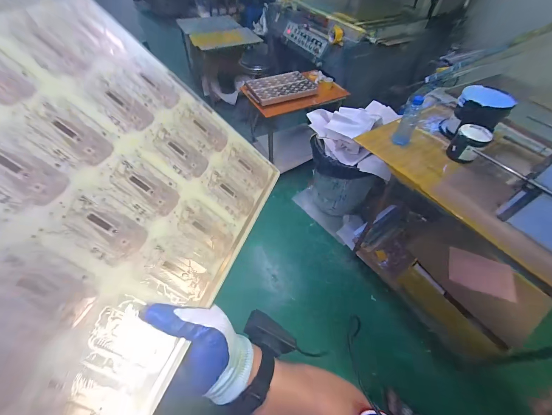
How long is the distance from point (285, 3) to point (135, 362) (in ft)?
8.264

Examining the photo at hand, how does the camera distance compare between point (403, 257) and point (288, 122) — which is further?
point (288, 122)

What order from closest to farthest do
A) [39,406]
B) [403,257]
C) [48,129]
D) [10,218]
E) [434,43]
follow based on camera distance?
[39,406] → [10,218] → [48,129] → [403,257] → [434,43]

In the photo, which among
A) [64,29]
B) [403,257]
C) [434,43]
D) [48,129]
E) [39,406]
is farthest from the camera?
[434,43]

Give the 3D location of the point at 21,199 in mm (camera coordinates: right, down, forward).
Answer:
(-211, -7, 205)

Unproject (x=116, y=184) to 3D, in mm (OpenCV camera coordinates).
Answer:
(-164, -23, 253)

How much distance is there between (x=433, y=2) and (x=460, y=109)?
1393mm

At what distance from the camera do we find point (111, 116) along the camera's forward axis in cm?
27.3

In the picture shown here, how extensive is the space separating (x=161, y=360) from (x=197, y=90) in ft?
9.134

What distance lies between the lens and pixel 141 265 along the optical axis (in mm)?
243

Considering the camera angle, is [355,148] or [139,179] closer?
[139,179]

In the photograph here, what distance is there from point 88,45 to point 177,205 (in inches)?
8.21

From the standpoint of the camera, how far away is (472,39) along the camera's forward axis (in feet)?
5.440

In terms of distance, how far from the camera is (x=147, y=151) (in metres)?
0.284

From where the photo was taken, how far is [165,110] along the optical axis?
1.036 ft

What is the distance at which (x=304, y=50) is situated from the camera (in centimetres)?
200.1

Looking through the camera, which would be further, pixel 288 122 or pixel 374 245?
pixel 288 122

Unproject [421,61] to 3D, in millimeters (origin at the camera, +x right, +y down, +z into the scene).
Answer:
(1134, -1137, 1922)

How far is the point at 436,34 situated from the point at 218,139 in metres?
2.285

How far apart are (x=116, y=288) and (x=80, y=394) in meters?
0.078

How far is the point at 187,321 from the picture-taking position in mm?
229

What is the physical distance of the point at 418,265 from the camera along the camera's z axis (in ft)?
4.274

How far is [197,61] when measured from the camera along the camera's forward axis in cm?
239.1
